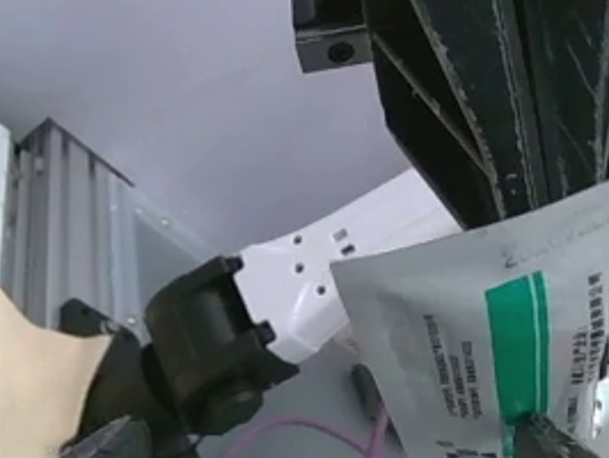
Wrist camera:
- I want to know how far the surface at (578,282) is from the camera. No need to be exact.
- 11 cm
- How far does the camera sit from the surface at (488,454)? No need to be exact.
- 13 cm
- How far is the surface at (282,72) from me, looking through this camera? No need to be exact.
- 78 cm
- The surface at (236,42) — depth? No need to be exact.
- 75 cm
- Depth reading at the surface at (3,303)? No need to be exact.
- 59 cm
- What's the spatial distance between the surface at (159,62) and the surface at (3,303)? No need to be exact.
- 26 cm
